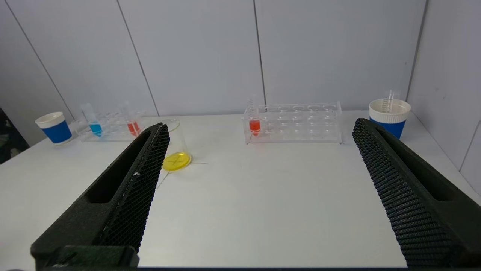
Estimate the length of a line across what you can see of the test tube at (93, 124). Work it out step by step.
True span ≈ 10.9 cm
Edges: (84, 104), (99, 136)
Span in pixels = √((99 - 84)² + (136 - 104)²) = 35 px
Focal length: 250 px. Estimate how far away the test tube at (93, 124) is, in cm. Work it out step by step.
Distance from the camera = focal length × true span / span in pixels = 250 × 10.9 / 35 = 77.9 cm
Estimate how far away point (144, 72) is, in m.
0.810
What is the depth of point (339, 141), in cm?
58.1
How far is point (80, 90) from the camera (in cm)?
90.7
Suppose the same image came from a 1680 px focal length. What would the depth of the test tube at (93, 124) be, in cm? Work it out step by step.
Distance from the camera = focal length × true span / span in pixels = 1680 × 10.9 / 35 = 523.2 cm
